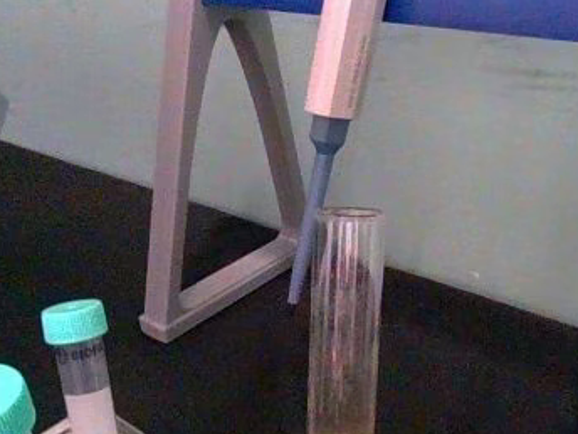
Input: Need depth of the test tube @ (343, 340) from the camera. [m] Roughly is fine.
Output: About 0.16 metres from the camera.
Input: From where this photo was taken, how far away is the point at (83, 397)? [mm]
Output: Estimated at 235 millimetres.
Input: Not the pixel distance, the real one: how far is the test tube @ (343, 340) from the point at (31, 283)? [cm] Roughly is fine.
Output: It comes to 41 centimetres.
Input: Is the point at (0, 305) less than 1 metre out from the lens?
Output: Yes
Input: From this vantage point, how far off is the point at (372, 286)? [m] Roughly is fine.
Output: Depth: 0.16 metres.
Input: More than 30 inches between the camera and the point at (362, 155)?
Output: No
